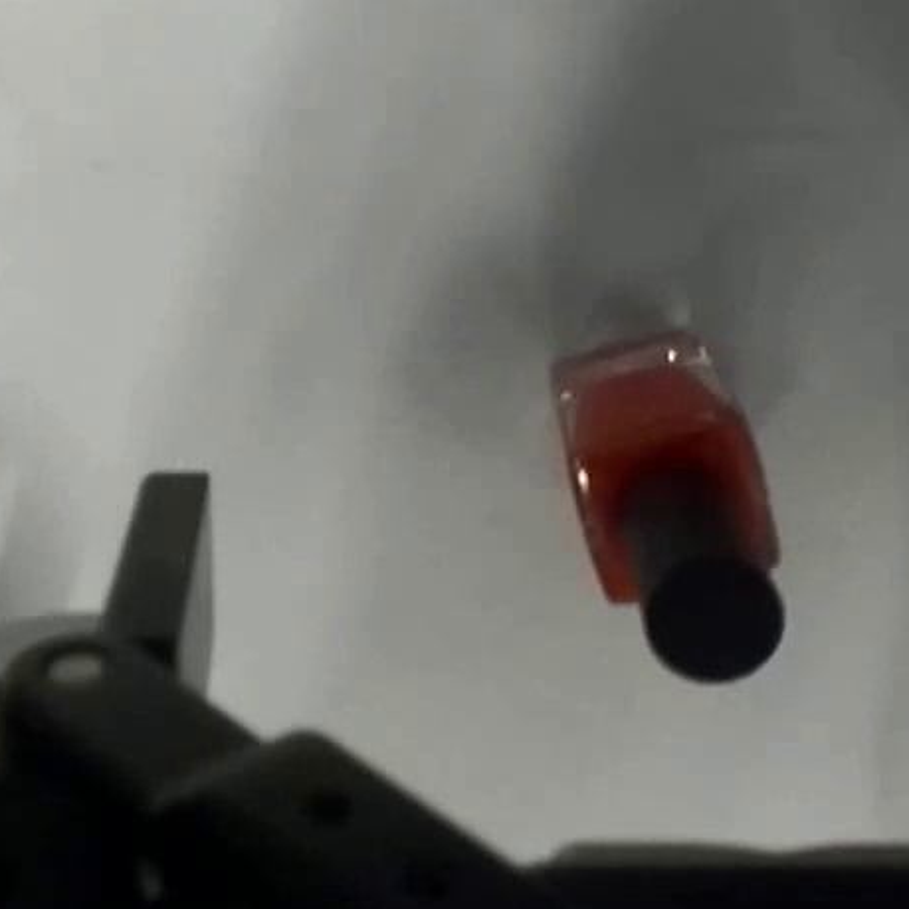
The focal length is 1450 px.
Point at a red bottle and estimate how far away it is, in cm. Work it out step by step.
Pixel: (670, 490)
Endpoints: (584, 535), (765, 486)
Apparent size = √((765 − 584)² + (535 − 486)²) = 188 px
Real size ≈ 2.8 cm
Depth = focal length × real size ÷ apparent size = 1450 × 2.8 ÷ 188 = 21.6 cm
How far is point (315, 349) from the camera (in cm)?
25.8
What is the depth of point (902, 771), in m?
0.266
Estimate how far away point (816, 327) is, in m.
0.248
